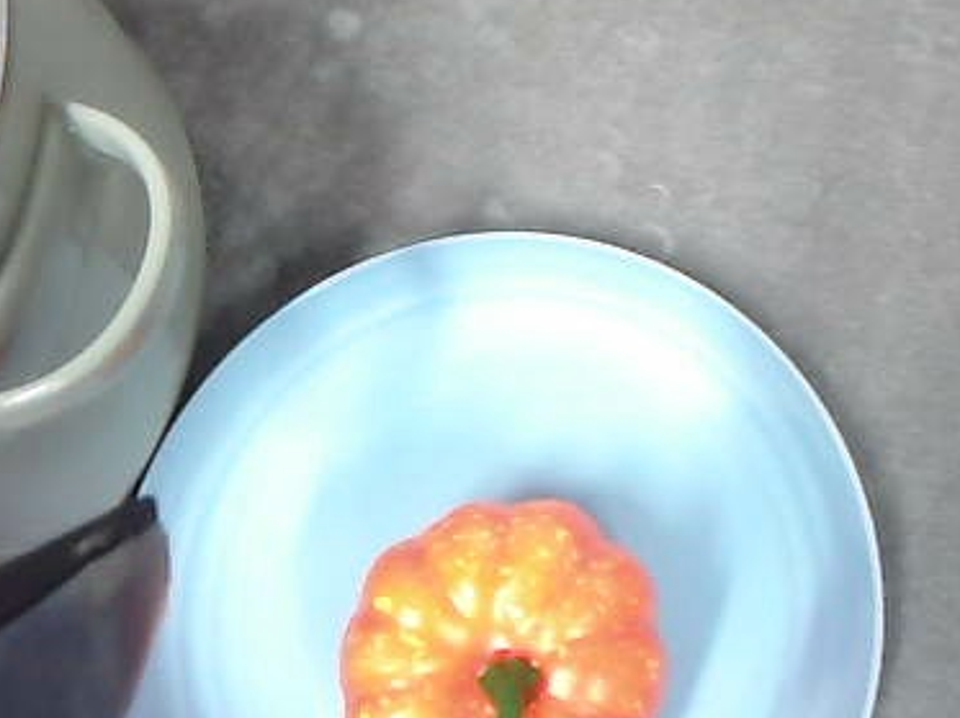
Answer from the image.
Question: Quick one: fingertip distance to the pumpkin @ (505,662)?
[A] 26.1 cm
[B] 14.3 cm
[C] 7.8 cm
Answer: [B] 14.3 cm

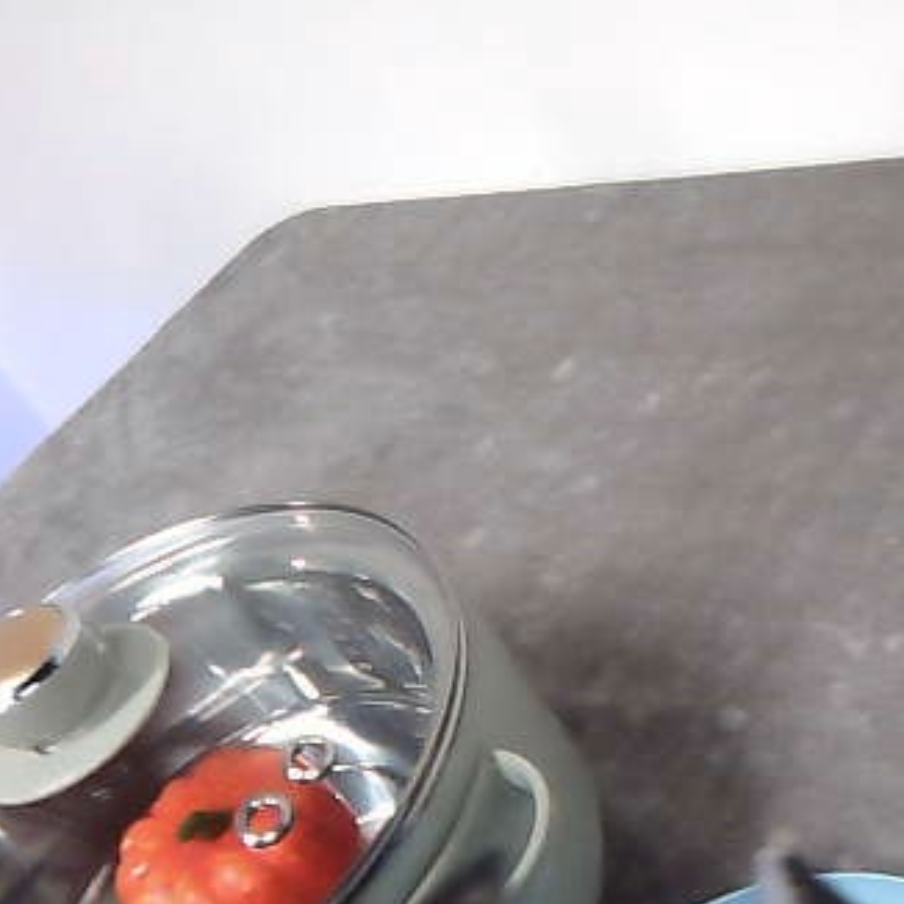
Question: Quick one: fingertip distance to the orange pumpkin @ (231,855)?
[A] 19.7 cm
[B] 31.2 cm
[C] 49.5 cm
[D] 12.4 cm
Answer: [B] 31.2 cm

